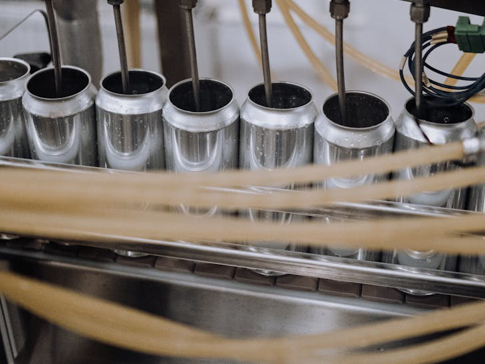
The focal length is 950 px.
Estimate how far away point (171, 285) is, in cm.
84.1
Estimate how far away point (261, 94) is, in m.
0.833
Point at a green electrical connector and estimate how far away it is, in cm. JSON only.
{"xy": [476, 35], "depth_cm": 74.3}
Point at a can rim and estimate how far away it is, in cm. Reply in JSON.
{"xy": [437, 122], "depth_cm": 80.5}
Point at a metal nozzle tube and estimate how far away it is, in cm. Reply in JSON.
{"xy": [340, 70], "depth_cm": 78.4}
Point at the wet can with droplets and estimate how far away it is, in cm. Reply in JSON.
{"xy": [449, 198], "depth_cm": 78.4}
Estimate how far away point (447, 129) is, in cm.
76.8
